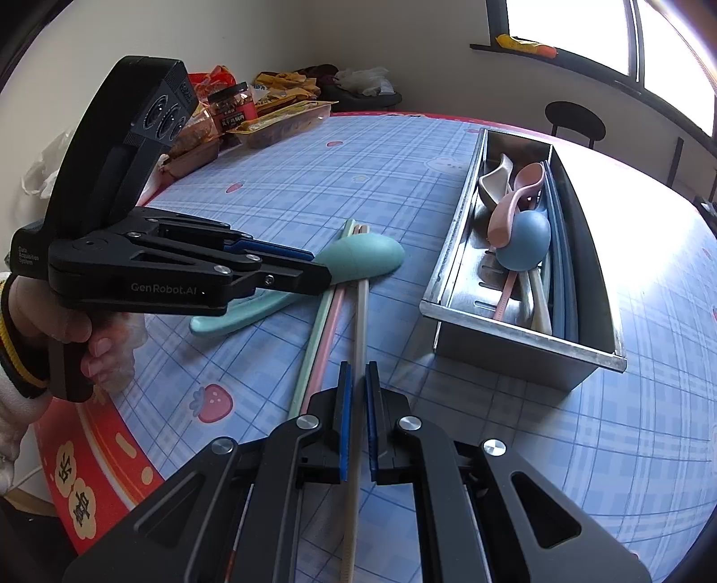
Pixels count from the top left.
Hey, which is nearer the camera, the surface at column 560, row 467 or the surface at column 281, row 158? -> The surface at column 560, row 467
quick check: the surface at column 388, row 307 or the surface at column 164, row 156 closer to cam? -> The surface at column 388, row 307
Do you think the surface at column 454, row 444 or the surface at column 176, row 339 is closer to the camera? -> The surface at column 454, row 444
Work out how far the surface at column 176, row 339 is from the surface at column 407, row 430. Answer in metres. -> 0.171 m
